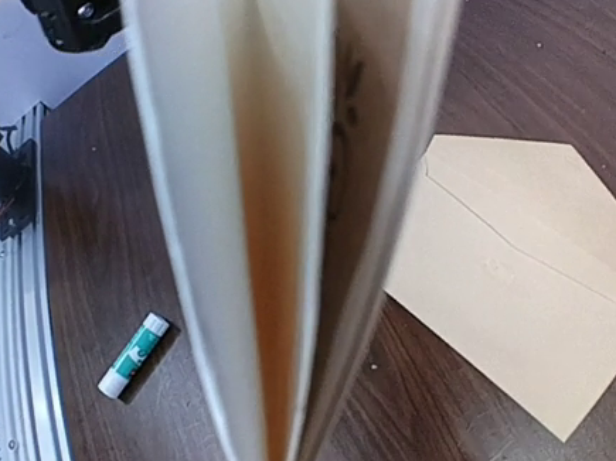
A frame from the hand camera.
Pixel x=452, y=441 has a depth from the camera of 27 cm.
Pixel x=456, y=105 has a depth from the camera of 40 cm.
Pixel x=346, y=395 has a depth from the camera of 31 cm.
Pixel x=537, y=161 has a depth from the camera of 34 cm.
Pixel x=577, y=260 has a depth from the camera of 30 cm.
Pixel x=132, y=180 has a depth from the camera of 52 cm.
